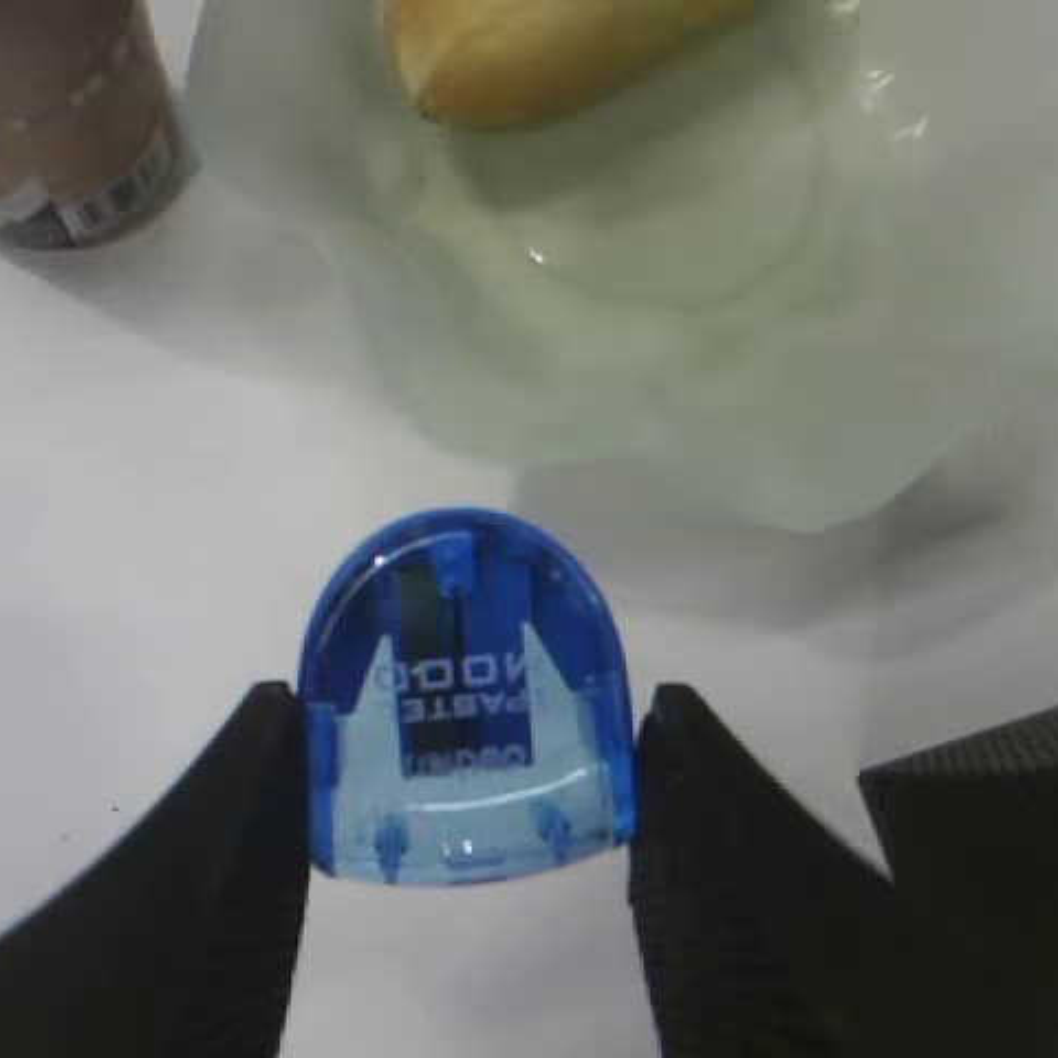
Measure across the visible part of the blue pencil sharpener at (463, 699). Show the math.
Physical size ≈ 4.0 cm
Edges: (445, 509), (481, 882)
Size in the image = √((481 - 445)² + (882 - 509)²) = 375 px
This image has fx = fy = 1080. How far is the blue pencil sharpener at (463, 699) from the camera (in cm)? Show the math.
Depth = focal length × physical size / size in the image = 1080 × 4.0 / 375 = 11.5 cm
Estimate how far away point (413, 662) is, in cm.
11.4
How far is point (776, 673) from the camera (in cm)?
24.9
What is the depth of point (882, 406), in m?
0.229
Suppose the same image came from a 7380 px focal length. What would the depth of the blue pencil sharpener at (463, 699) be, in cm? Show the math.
Depth = focal length × physical size / size in the image = 7380 × 4.0 / 375 = 78.7 cm
